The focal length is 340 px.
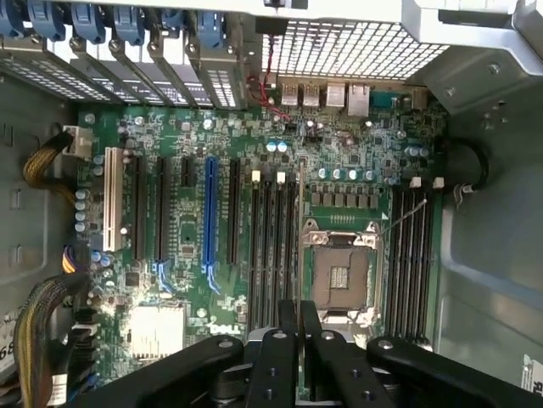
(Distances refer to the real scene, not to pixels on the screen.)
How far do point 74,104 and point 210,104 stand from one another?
117mm

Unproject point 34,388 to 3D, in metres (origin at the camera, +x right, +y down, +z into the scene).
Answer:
(-0.154, 0.118, 0.216)

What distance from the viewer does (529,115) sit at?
0.656 ft

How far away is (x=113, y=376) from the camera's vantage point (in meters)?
0.296

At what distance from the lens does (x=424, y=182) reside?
0.289m

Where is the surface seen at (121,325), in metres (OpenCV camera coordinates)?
(-0.132, 0.104, 0.294)

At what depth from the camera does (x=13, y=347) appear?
21.1 cm

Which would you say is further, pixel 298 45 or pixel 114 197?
pixel 114 197

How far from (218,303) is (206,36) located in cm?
21.5

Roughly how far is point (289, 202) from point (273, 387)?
0.219m

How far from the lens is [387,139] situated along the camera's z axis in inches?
11.66

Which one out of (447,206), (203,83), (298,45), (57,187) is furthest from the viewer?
(447,206)

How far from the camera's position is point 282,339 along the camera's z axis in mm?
105

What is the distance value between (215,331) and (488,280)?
22.4 cm

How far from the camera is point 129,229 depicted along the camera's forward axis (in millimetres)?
287

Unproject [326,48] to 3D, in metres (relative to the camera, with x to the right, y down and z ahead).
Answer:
(0.034, -0.097, 0.201)

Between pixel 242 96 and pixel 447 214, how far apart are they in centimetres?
20.7

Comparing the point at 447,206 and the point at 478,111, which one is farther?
the point at 447,206

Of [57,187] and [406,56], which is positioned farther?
[57,187]

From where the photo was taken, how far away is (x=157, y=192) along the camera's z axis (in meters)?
0.284

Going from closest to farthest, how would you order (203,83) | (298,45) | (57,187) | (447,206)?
(298,45) < (203,83) < (57,187) < (447,206)

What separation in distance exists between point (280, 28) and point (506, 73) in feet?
0.399

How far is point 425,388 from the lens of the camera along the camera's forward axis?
8.8 centimetres
